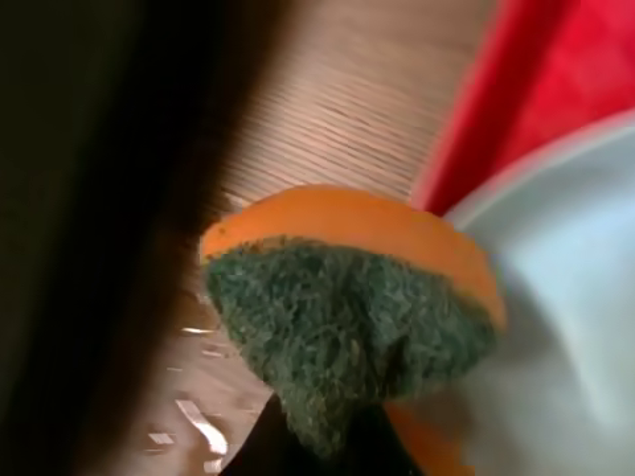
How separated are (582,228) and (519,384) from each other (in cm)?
4.2

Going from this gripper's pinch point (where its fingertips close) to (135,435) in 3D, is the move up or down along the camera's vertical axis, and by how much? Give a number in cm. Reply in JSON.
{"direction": "down", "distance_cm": 3.8}

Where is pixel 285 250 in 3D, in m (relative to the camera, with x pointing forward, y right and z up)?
(0.069, -0.005, -0.002)

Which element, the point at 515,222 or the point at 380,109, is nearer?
the point at 515,222

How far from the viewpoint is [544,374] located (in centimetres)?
10.4

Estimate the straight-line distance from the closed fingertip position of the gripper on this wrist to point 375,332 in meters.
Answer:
0.03

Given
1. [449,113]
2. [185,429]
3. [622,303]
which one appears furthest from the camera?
[185,429]

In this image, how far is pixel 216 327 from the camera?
0.482 feet

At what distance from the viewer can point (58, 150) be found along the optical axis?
17.6cm

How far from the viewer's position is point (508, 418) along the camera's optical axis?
10.7 centimetres

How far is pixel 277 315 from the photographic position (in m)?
0.07

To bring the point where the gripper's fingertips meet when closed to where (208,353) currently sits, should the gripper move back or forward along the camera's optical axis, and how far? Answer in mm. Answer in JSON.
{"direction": "forward", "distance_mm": 53}

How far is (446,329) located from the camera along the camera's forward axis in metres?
0.07

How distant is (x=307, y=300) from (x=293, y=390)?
0.01 meters

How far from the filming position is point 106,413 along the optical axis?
0.16 meters

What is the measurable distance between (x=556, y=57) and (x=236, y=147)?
0.10 metres

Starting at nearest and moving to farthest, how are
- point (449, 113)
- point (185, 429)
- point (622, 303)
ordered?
point (622, 303) < point (449, 113) < point (185, 429)

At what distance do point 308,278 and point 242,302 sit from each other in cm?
1.2

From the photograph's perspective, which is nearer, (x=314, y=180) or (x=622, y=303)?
(x=622, y=303)

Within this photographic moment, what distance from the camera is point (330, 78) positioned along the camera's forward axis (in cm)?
13.8

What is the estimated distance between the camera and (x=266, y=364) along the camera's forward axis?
69 mm

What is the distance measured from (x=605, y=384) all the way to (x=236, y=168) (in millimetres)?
123

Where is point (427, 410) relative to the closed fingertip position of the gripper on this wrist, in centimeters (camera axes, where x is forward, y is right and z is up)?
(1.4, 2.7, -1.0)

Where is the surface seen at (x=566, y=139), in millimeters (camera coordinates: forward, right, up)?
(108, 64, 25)

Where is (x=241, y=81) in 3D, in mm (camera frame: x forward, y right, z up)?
(149, -26, 54)

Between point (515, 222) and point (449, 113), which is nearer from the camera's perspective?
point (515, 222)
